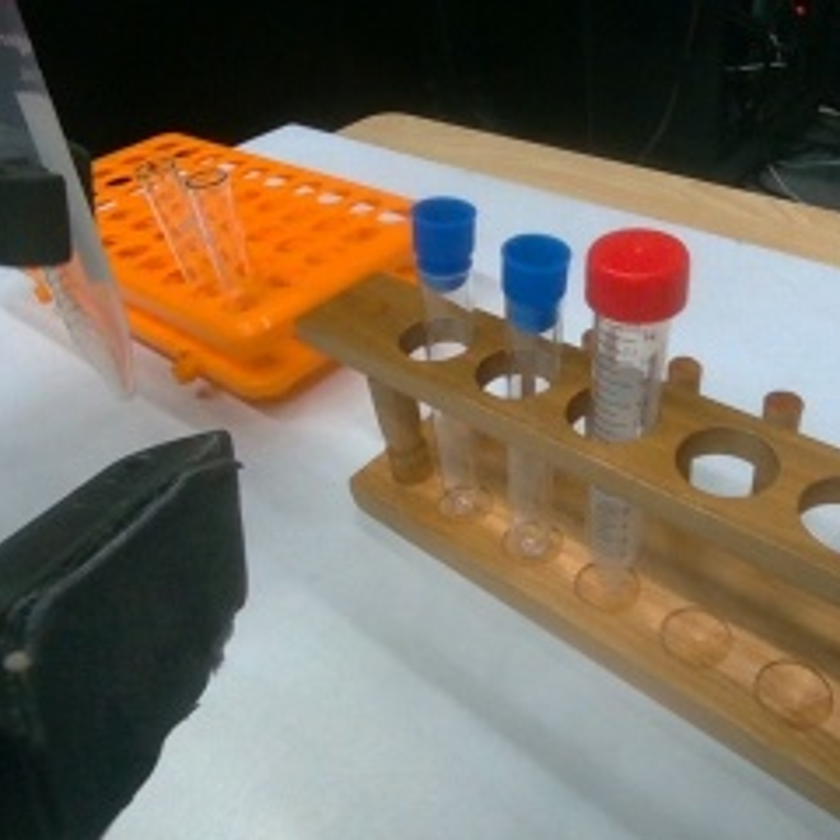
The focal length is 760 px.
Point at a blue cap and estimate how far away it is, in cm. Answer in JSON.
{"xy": [537, 253], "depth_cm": 17.5}
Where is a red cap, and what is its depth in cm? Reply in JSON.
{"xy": [635, 257], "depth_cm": 15.0}
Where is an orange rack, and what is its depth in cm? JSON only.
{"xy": [327, 229], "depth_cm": 37.0}
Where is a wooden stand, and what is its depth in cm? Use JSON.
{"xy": [796, 631], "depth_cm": 21.4}
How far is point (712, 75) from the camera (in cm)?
150.4
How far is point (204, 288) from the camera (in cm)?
32.5
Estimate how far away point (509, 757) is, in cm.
21.0
